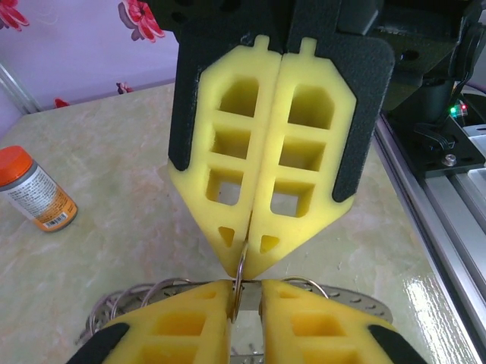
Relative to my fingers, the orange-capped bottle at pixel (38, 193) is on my left.
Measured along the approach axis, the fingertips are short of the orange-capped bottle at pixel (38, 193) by 0.227 meters.
